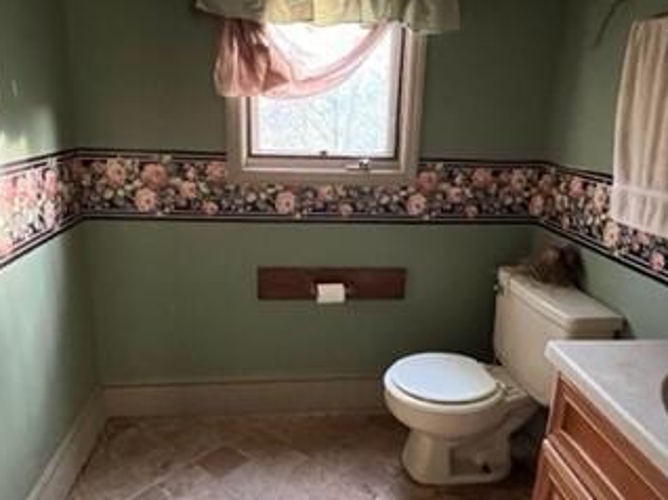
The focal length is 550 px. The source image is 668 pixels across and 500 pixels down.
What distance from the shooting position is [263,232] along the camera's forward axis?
2.19 metres

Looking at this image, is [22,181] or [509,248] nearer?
[22,181]

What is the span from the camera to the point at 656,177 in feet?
4.80

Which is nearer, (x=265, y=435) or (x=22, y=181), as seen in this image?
(x=22, y=181)

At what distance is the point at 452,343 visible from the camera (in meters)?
2.37

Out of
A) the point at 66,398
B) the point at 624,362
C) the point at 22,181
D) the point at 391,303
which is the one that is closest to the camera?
the point at 624,362

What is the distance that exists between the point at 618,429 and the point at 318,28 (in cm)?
169

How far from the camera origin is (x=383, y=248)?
2.25 metres

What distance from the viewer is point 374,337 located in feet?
7.71

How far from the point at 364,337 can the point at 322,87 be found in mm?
1037

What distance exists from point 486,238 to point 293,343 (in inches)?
36.6

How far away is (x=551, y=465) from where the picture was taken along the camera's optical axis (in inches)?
42.0

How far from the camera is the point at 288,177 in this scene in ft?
7.02

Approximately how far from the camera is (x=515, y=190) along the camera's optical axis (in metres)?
2.23

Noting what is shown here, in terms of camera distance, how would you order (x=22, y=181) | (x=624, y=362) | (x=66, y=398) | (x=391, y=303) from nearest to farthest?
(x=624, y=362), (x=22, y=181), (x=66, y=398), (x=391, y=303)

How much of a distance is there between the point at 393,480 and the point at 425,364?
1.44 ft

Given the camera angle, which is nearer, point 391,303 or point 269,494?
point 269,494

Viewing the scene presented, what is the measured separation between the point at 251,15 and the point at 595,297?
152 cm

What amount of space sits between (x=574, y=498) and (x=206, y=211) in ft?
5.29

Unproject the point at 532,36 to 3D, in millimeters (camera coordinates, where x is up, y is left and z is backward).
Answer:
(817, -772, -2097)

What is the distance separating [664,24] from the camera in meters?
1.44

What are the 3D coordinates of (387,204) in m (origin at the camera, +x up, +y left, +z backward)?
(0.18, -0.22, -2.20)

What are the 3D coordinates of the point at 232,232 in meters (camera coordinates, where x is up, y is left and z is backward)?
(0.07, 0.39, -2.19)
